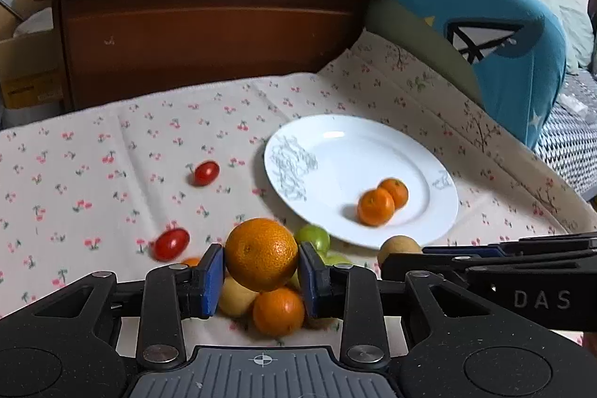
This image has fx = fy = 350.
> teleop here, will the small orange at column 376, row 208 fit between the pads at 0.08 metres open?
Yes
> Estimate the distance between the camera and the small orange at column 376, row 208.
About 0.284 metres
